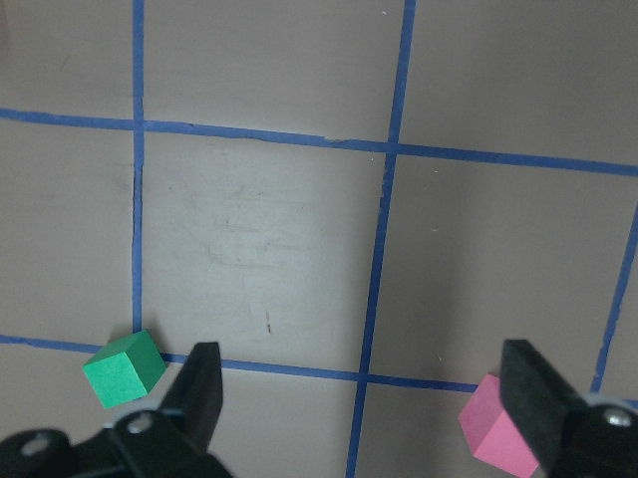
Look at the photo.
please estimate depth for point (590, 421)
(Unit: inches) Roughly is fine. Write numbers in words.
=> Four inches
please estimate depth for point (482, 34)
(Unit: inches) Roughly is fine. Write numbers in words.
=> Sixteen inches
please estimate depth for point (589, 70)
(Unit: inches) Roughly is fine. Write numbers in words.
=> Sixteen inches
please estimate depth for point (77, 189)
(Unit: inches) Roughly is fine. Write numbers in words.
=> Eighteen inches
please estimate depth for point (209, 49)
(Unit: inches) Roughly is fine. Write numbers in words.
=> Sixteen inches
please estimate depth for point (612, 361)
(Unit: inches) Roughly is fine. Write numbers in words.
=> Nineteen inches
